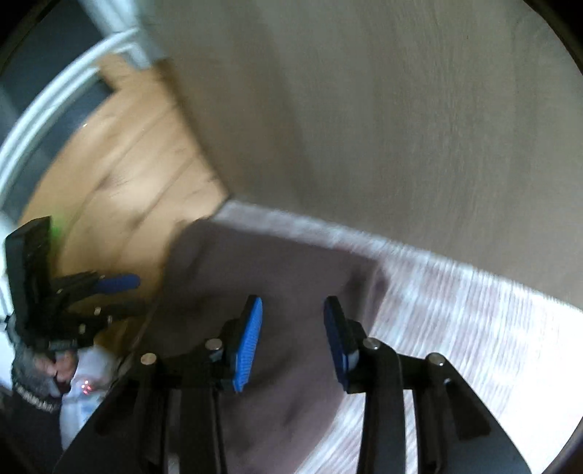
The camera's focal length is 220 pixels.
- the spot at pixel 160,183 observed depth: 11.1in.
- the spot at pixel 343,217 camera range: 8.7in.
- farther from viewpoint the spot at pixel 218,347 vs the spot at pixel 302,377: The spot at pixel 302,377.
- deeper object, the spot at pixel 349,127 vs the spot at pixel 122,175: The spot at pixel 122,175.
